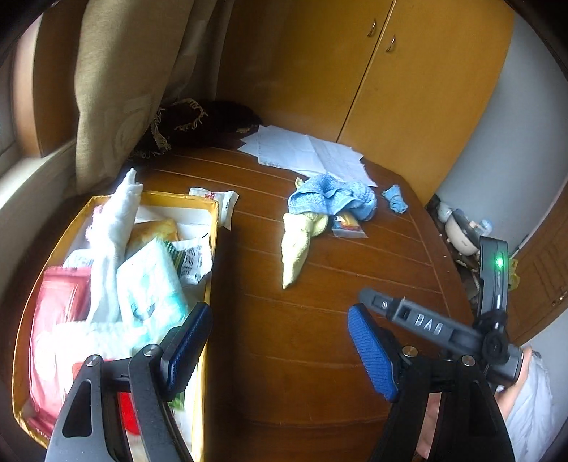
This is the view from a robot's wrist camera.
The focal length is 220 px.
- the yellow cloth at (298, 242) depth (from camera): 270 mm
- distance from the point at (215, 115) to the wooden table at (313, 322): 501 mm
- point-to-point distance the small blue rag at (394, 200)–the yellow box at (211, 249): 422 mm
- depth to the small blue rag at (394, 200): 462 mm
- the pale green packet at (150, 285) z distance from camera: 135 mm
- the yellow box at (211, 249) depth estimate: 200 mm
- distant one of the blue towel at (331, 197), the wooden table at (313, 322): the blue towel
